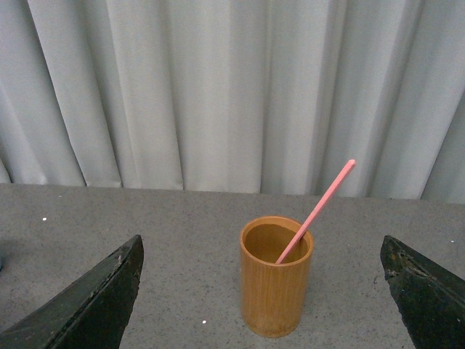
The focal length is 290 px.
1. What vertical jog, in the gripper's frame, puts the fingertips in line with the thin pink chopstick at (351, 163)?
The gripper should go 7 centimetres down.
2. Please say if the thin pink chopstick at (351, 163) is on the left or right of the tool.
Pretty sure it's right.
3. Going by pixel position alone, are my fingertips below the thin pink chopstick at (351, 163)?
Yes.
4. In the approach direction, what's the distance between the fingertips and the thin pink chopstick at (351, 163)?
Around 19 centimetres forward.
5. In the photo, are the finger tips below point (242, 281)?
No.
